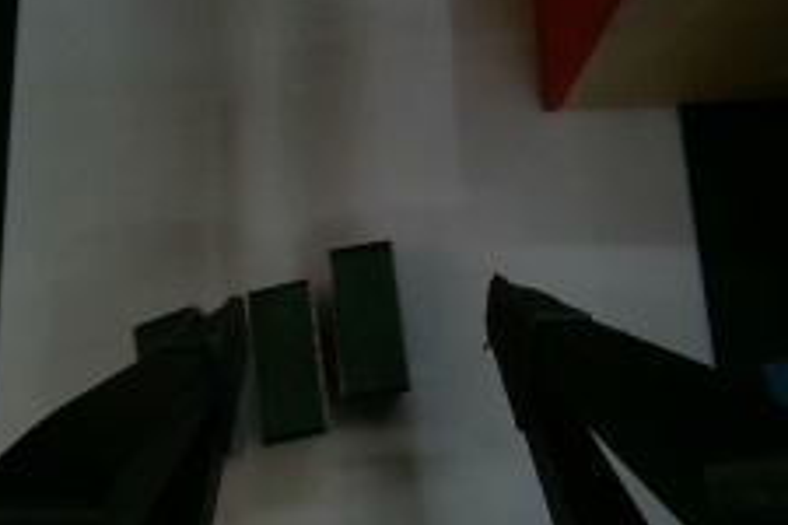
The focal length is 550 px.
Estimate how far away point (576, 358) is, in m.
0.102
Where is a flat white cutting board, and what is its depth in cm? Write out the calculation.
Position in the image: (141, 19)
Endpoints: (5, 252), (695, 252)
Size in the image = 695 - 5 = 690 px
True size ≈ 27.1 cm
Depth = focal length · true size / size in the image = 550 · 27.1 / 690 = 21.6 cm
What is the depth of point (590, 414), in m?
0.099
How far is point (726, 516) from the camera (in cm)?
7.1
